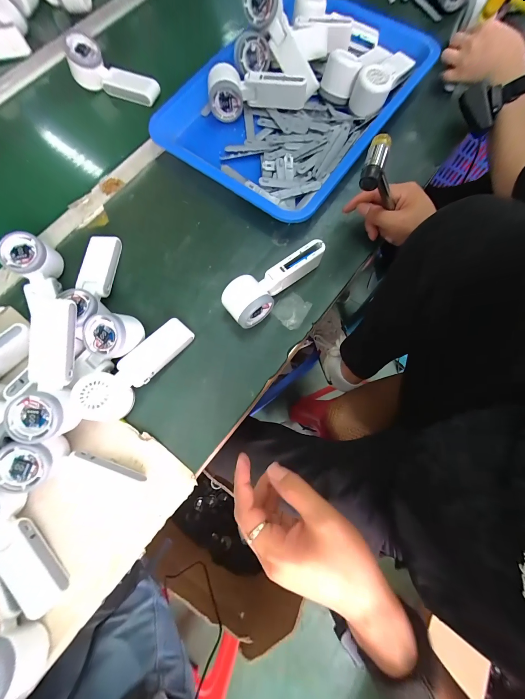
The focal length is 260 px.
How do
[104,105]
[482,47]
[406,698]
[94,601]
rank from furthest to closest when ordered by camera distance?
[104,105] → [482,47] → [94,601] → [406,698]

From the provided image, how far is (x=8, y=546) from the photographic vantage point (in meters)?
0.301

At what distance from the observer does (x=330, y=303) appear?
39.3cm

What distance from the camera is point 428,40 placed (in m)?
0.452

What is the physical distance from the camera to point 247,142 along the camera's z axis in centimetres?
46.1

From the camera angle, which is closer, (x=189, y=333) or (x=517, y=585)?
(x=517, y=585)

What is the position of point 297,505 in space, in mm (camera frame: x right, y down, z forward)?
(29, 132, 217)

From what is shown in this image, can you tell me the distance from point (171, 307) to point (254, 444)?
296 millimetres

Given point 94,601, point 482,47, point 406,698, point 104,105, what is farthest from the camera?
point 104,105

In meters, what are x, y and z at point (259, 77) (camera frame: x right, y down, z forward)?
(-0.005, -0.455, 0.429)

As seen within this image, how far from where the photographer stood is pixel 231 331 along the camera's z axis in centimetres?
38.4

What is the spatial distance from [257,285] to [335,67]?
0.376 metres

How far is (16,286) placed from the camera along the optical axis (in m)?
0.405

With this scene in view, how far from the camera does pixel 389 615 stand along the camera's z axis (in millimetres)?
195

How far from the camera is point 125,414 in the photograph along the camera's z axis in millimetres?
353

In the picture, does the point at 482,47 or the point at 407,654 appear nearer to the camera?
the point at 407,654

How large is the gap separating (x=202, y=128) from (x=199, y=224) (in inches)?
7.48

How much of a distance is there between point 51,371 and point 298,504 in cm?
32.2

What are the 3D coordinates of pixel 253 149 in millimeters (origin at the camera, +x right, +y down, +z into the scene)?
(-16, -353, 452)

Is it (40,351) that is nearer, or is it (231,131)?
(40,351)

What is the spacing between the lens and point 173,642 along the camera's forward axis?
480 millimetres

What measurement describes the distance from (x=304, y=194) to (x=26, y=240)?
0.418 metres

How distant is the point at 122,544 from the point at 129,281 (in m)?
0.364
